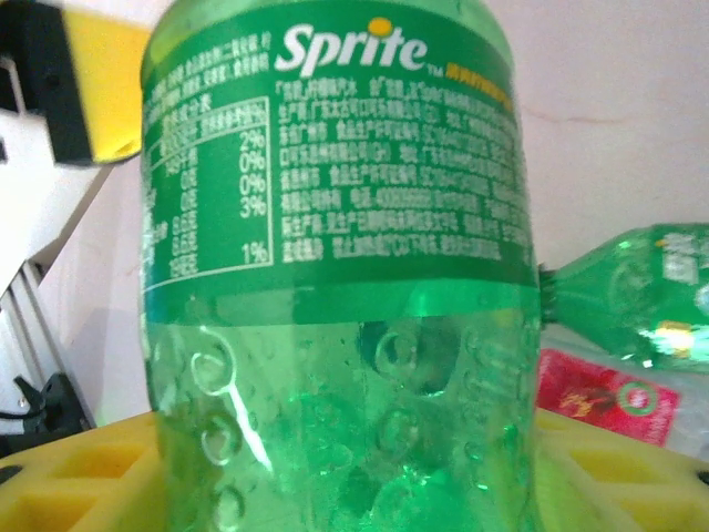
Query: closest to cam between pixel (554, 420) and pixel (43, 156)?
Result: pixel (554, 420)
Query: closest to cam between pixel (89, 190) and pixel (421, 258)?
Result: pixel (421, 258)
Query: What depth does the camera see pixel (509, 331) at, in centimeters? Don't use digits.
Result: six centimetres
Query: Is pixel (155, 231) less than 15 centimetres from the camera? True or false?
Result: true
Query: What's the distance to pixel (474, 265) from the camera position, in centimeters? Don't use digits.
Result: six centimetres
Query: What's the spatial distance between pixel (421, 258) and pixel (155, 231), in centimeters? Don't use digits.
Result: four centimetres
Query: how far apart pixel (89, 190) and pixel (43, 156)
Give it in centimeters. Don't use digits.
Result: six centimetres
